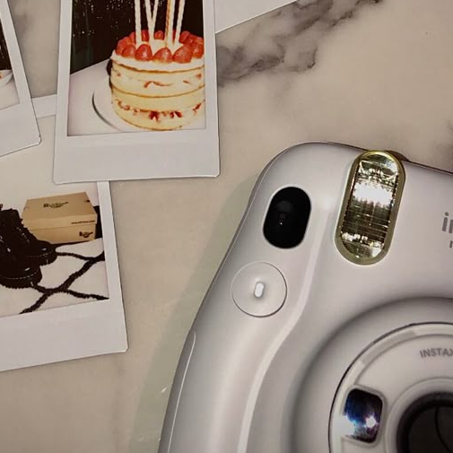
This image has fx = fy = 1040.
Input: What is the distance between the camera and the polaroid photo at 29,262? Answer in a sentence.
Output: The camera is 34.0 centimetres from the polaroid photo at 29,262.
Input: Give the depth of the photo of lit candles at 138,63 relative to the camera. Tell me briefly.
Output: 36.0 centimetres from the camera.
